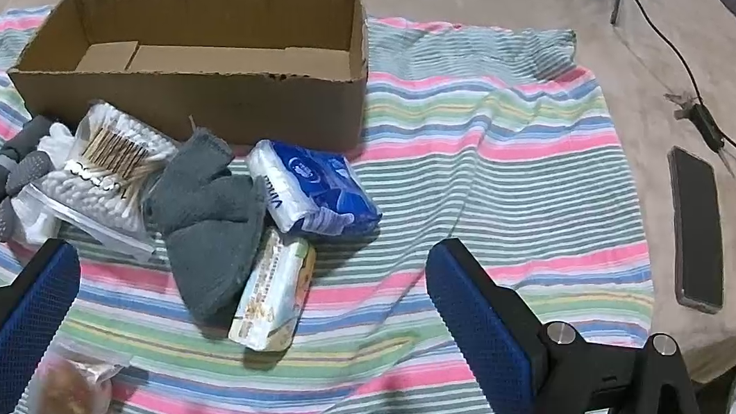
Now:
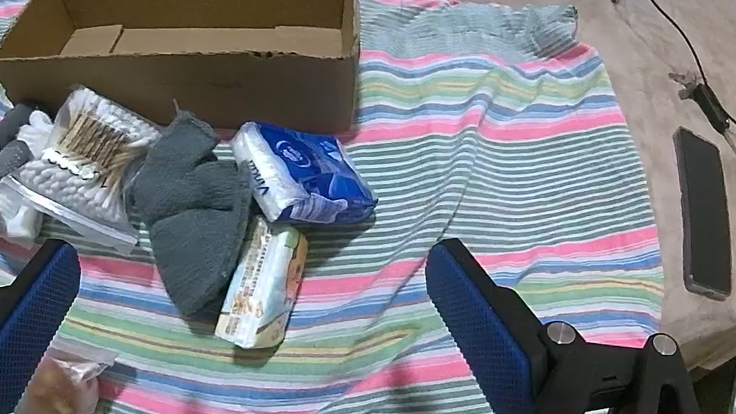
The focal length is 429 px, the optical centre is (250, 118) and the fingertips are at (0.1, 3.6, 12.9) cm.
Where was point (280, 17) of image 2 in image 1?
[290, 38]
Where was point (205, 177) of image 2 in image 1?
[220, 191]
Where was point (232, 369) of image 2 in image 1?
[242, 373]
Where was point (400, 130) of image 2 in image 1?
[403, 149]
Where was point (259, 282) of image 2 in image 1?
[271, 289]
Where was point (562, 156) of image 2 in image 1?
[557, 175]
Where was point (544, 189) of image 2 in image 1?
[539, 207]
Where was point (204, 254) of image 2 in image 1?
[217, 263]
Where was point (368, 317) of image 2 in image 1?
[370, 324]
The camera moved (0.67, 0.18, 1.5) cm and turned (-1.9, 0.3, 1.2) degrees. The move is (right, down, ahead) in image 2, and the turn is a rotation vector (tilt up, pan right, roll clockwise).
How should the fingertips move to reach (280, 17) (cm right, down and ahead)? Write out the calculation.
In image 1: (290, 38)
Lens distortion: small
Corrected for the turn = (290, 38) rotated by (1.9, -0.3, -1.2) degrees = (286, 22)
Disparity in x = 286 - 280 = 6 px, too small to triangulate
Depth ≈ 34.4 cm
Right of the camera ≈ 2.4 cm
Down from the camera ≈ -8.3 cm
From the fingertips = (right, down, depth) - fingertips = (2.4, -8.3, 34.4) - (0.1, 3.6, 12.9) = (2.3, -11.9, 21.5) cm
Is that point where the fingertips would close? no
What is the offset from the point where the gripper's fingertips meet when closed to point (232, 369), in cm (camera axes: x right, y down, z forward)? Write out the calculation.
In image 1: (242, 373)
Lens distortion: too large to triangulate
Depth ≈ 20.9 cm
Right of the camera ≈ -1.0 cm
Down from the camera ≈ 14.0 cm
From the fingertips = (right, down, depth) - fingertips = (-1.0, 14.0, 20.9) - (0.1, 3.6, 12.9) = (-1.1, 10.4, 8.0) cm
Is that point where the fingertips would close? no
